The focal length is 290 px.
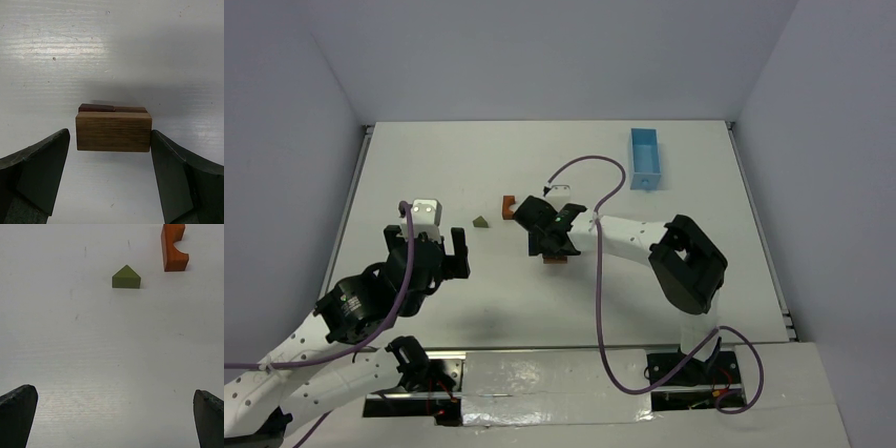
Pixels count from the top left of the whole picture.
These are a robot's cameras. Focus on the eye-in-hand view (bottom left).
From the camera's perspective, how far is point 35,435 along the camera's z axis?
0.355m

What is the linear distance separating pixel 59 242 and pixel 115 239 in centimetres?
8.2

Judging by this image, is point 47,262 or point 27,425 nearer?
point 27,425

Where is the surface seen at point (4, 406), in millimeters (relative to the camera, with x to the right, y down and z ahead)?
(-42, 28, 115)

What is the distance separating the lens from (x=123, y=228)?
44.4 cm

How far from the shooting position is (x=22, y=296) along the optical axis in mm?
413

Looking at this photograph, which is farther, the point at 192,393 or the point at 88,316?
the point at 88,316

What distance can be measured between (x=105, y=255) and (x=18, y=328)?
161 mm

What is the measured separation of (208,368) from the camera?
376mm

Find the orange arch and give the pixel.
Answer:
(171, 247)

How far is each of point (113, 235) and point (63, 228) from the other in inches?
2.95

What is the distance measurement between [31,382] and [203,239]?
0.320 m

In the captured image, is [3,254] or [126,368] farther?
[3,254]

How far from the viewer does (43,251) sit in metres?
0.434

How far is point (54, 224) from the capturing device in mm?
448

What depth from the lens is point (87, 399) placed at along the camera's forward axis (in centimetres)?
36.7

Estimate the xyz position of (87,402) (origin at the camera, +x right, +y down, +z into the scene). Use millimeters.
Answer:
(-31, 85, 366)

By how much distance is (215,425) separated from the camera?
0.356 feet
